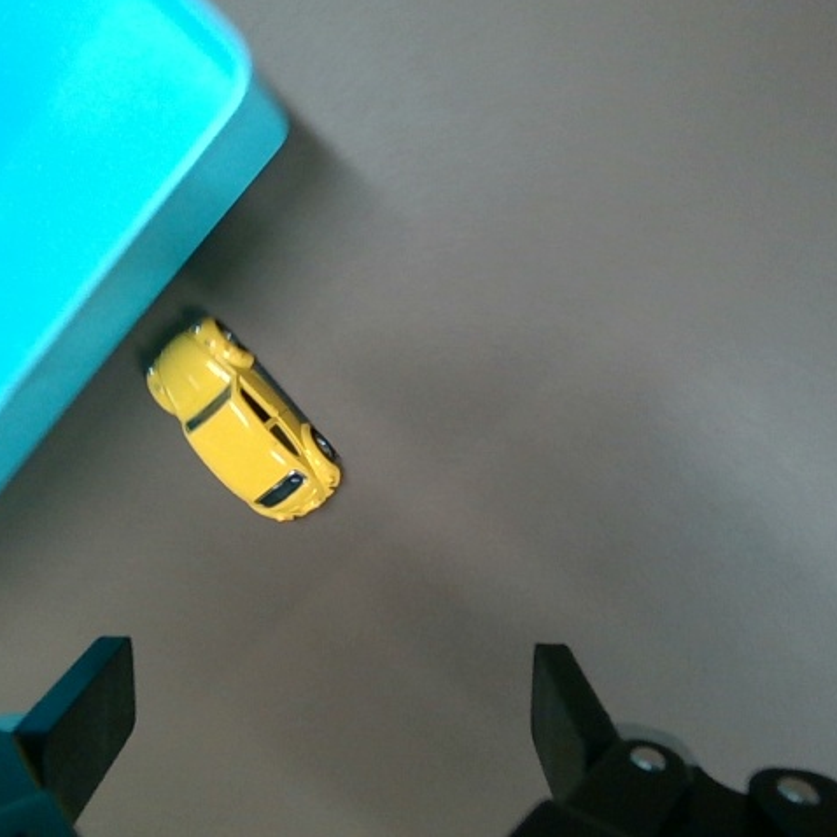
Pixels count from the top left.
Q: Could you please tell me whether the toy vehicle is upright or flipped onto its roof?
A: The toy vehicle is upright, with its roof facing the camera.
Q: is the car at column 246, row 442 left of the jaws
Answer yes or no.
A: Yes
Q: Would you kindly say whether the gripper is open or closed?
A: The gripper is open, with its two fingers spread well apart.
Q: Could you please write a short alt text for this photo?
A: A yellow toy car sits on a grey surface beside a bright blue container, with dark gripper fingers at the bottom of the view.
